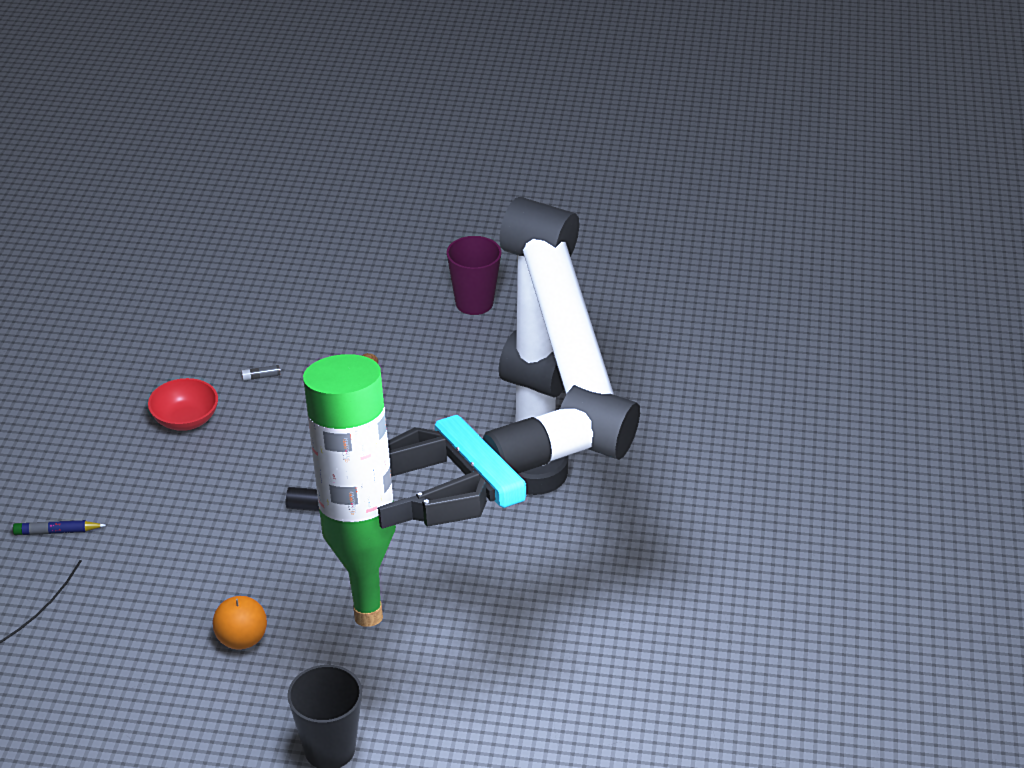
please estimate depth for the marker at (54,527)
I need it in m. 2.3
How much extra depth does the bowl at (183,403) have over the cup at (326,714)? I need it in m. 0.4
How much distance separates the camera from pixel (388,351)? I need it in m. 2.6
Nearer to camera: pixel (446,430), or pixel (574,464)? pixel (446,430)
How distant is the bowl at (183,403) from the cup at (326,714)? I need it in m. 0.6
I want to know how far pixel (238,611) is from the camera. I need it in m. 2.2
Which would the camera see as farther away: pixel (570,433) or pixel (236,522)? pixel (236,522)
